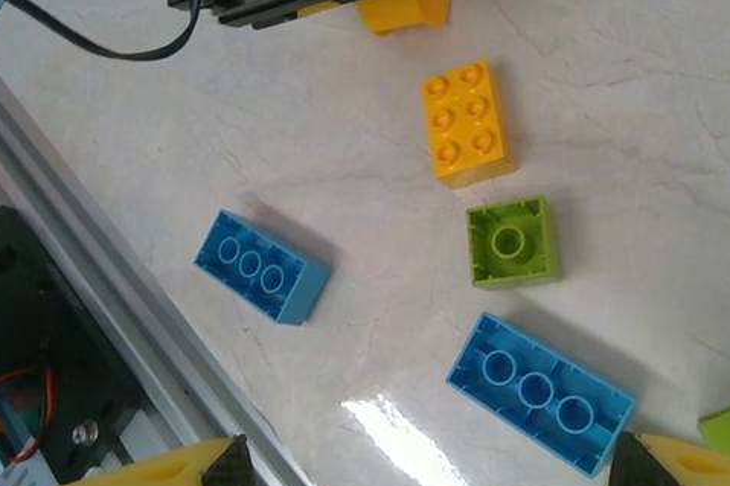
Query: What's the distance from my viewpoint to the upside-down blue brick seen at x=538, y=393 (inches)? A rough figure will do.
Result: 9 inches.
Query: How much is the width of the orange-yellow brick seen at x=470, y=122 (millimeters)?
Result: 33 millimeters.
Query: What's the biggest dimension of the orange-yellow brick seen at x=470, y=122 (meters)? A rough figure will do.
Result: 0.05 meters.
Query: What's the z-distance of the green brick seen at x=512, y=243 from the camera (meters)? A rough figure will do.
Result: 0.24 meters.
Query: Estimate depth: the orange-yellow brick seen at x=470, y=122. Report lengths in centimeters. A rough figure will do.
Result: 26 centimeters.
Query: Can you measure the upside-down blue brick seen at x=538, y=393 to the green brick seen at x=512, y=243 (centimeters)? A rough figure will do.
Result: 6 centimeters.
